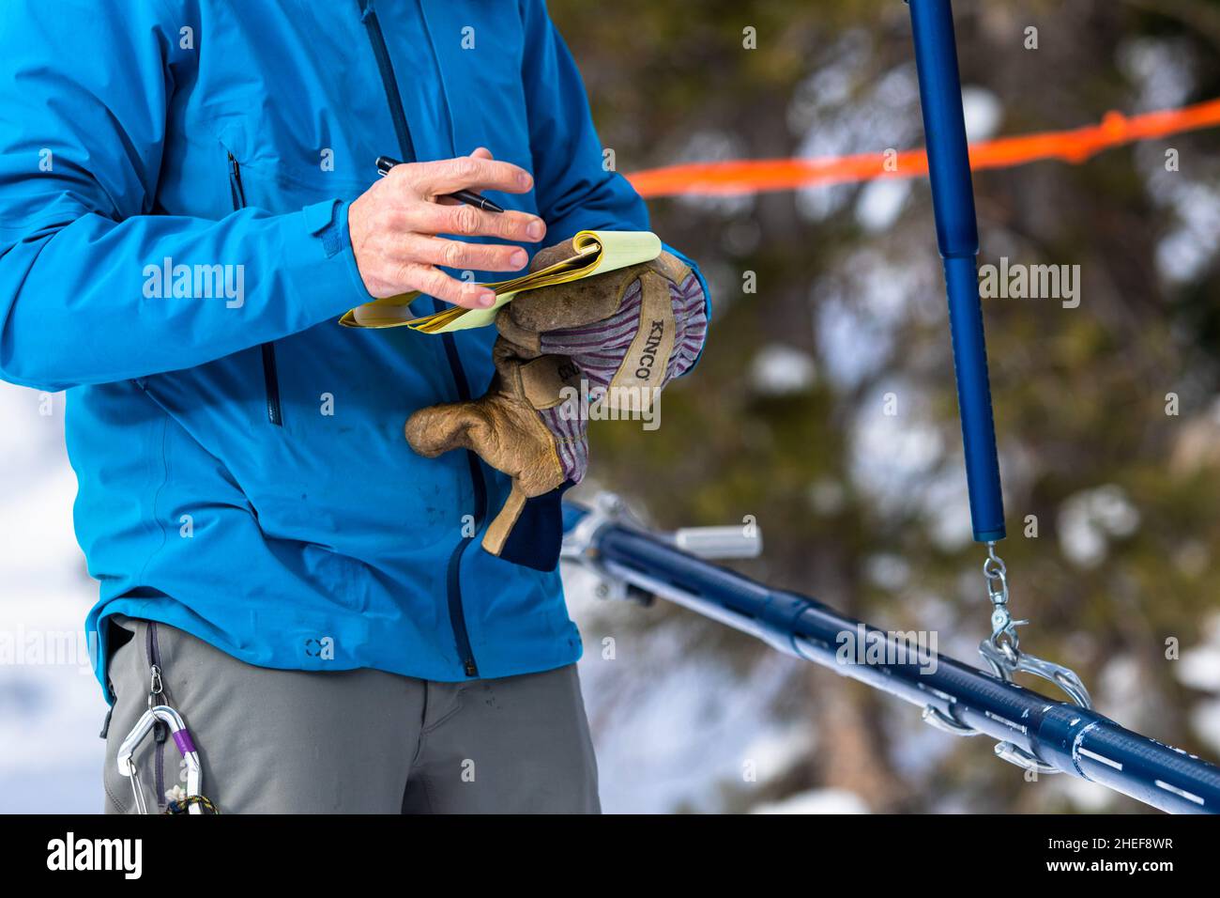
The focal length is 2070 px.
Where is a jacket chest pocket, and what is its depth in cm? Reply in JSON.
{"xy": [265, 348], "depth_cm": 152.6}
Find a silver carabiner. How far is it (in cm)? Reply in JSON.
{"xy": [177, 740], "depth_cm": 147.4}
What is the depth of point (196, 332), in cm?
142.6
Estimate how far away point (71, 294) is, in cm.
141.5
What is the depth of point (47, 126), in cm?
143.4
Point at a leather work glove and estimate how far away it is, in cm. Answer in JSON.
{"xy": [550, 393], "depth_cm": 159.7}
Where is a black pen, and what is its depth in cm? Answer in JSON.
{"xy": [456, 194], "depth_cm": 143.0}
